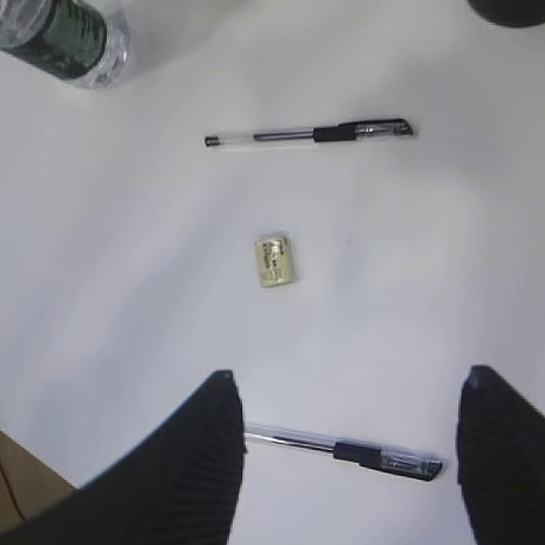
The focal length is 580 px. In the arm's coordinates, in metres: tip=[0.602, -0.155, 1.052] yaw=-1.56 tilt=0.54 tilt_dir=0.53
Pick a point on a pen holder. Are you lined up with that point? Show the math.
Pen holder: at (519, 18)
Spot straight below the gripper: (452, 315)
Gap right in the image ≈ 0.042 m
Gap up in the image ≈ 0.188 m
Image right, in the arm's axes = (cos(yaw), sin(yaw)) = (cos(-1.56), sin(-1.56)) = (0.011, -1.000)
Image up, in the arm's axes = (-sin(yaw), cos(yaw)) = (1.000, 0.011)
Move = gap right · image right + gap up · image up = 0.042 · (0.011, -1.000) + 0.188 · (1.000, 0.011) = (0.188, -0.040) m
New position = tip + move = (0.602, -0.155) + (0.188, -0.040) = (0.790, -0.195) m
Distance to move = √(0.188² + (-0.040)²) = 0.192 m
Lined up (within 0.02 m)? 0.192 ≥ 0.02, so no
